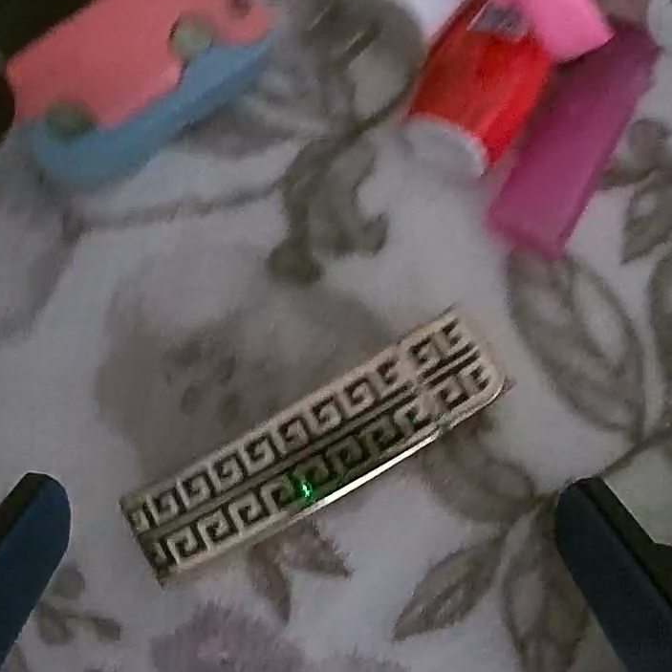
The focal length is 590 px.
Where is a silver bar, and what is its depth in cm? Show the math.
Location: (390, 407)
Endpoints: (290, 406), (342, 496)
Apparent size = sqrt((342 - 290)^2 + (496 - 406)^2) = 104 px
Real size ≈ 2.1 cm
Distance from the camera = focal length * real size / apparent size = 590 * 2.1 / 104 = 11.9 cm
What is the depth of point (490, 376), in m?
0.12
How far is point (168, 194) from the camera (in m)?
0.15
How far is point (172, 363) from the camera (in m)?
0.13
